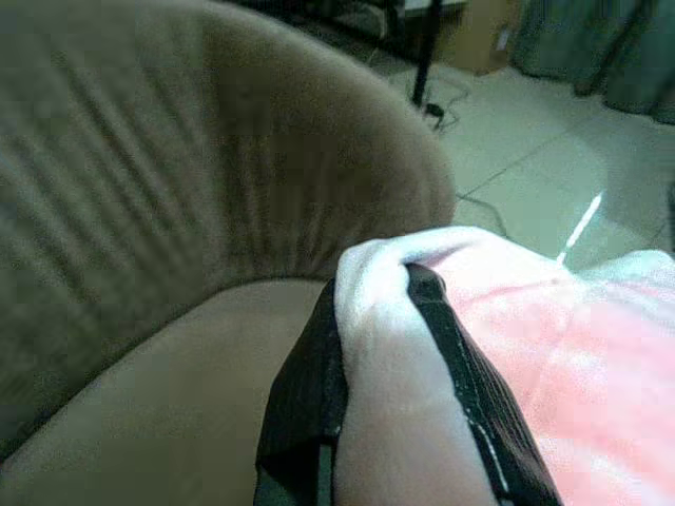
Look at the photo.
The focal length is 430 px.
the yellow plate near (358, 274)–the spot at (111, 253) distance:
Not found.
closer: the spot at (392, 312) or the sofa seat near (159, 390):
The spot at (392, 312).
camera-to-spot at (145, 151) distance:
0.468m.
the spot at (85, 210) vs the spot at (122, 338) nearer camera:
The spot at (85, 210).
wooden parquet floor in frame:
No.
